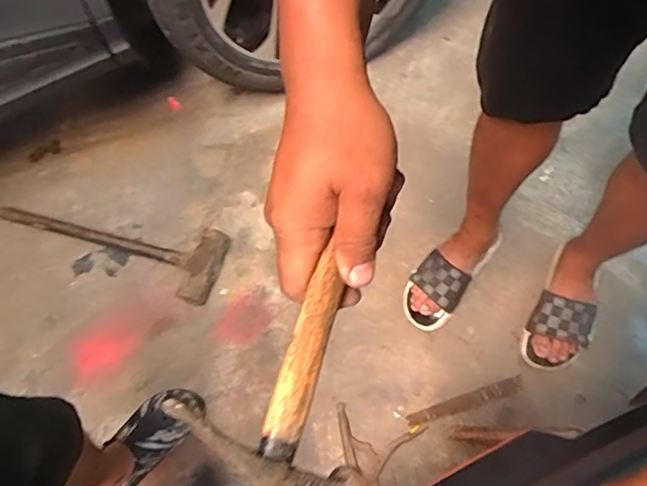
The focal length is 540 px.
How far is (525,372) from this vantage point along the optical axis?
1.068 metres

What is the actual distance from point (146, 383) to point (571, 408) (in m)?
0.858

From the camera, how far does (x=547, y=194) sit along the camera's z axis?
46.76 inches

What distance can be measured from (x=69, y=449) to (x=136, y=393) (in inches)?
18.09

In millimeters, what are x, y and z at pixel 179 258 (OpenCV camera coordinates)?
(-326, 35, 1225)

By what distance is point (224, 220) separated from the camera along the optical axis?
50.53 inches

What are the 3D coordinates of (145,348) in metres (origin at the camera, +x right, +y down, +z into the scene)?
(-0.387, 0.228, 1.173)

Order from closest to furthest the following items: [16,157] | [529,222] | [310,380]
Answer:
[310,380] → [529,222] → [16,157]

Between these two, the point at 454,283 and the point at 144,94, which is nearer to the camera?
the point at 454,283

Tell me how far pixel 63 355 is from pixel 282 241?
1.052 m

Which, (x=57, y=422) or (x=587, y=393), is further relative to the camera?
(x=587, y=393)

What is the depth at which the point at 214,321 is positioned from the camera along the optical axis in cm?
118.4

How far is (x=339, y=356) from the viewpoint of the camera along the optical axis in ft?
3.780

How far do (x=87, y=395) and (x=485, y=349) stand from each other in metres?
0.831

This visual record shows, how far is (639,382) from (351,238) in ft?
3.208

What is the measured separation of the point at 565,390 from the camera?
3.455ft

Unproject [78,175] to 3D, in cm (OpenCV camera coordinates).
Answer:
(-61.1, -16.9, 134.9)

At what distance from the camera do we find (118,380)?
3.768 feet

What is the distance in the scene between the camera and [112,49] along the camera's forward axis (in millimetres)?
1060

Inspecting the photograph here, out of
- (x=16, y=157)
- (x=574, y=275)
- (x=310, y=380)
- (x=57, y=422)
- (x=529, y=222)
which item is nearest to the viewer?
(x=310, y=380)

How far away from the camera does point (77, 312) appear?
4.030 feet

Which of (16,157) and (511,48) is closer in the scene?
(511,48)

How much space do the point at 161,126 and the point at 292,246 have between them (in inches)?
46.85
